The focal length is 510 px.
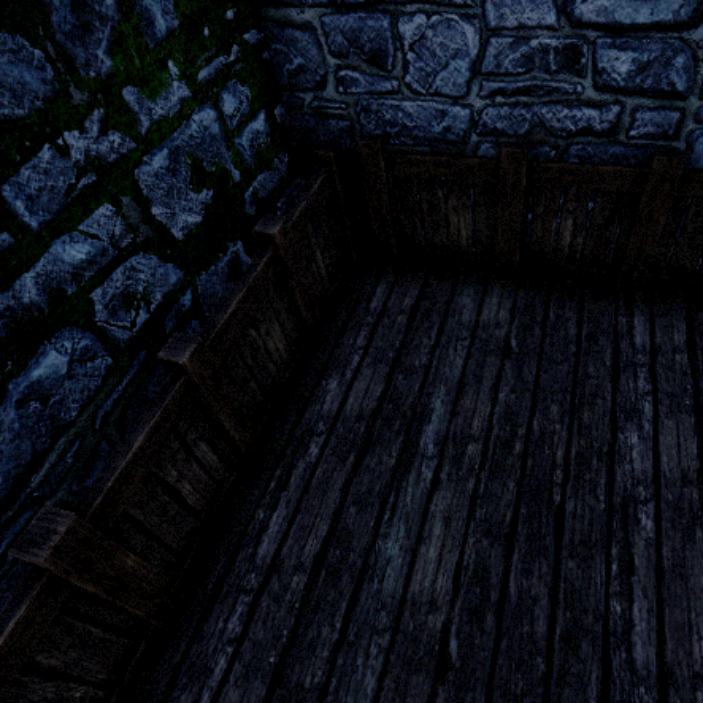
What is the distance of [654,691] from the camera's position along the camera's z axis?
2.17 m

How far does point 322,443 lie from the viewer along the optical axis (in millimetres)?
3363

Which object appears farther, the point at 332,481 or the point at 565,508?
the point at 332,481

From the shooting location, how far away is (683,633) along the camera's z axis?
2.27 meters

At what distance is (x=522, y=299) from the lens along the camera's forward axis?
12.6ft

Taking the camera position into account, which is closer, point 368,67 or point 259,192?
point 368,67

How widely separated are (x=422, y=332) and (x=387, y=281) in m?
0.66

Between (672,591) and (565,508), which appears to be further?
(565,508)

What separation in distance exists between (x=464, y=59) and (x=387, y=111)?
0.62 meters

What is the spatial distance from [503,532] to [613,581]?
0.59m

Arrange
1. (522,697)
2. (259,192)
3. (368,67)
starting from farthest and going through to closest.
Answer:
(259,192), (368,67), (522,697)

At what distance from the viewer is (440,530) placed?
2832 millimetres

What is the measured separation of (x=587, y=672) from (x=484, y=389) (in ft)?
5.49

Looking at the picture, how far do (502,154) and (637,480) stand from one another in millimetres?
2198

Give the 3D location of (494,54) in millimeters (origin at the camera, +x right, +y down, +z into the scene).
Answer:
(850, -1748, 2888)

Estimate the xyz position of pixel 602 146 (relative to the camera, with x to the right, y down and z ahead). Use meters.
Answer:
(1.60, -1.30, 3.04)

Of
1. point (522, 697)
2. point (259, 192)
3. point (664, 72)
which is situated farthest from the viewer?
point (259, 192)

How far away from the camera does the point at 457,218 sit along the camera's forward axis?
3.83 metres

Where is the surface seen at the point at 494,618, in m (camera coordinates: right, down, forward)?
(0.73, 1.34, 2.50)

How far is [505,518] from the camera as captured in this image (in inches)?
110

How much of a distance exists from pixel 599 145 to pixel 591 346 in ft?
4.40

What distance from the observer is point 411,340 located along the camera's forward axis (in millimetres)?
3786

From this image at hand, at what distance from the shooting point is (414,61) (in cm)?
309
